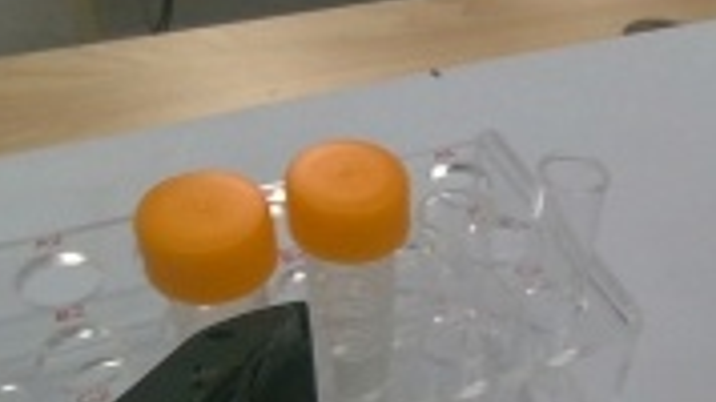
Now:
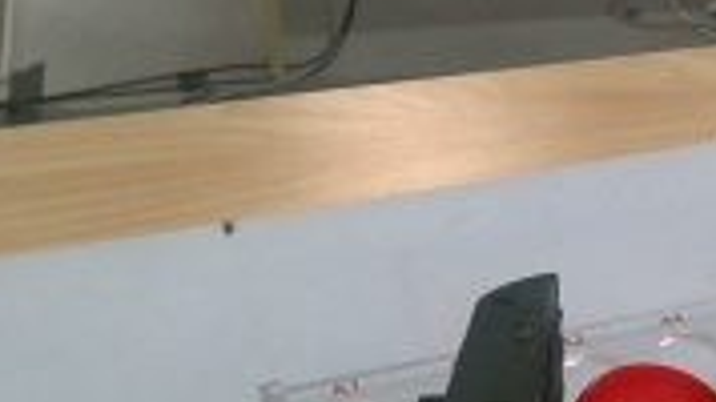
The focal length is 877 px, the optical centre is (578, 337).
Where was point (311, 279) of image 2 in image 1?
out of view
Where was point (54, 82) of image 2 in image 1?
out of view
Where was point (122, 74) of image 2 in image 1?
out of view
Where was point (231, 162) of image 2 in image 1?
out of view
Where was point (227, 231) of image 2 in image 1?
out of view
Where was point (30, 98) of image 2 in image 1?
out of view
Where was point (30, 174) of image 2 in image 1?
out of view
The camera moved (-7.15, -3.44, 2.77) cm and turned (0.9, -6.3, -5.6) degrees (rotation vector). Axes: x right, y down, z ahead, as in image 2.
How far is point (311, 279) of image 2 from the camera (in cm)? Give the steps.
In image 1: out of view, so can't triangulate
Depth ~ 28.8 cm
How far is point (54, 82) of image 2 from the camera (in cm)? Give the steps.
In image 1: out of view, so can't triangulate
Depth ~ 145.2 cm
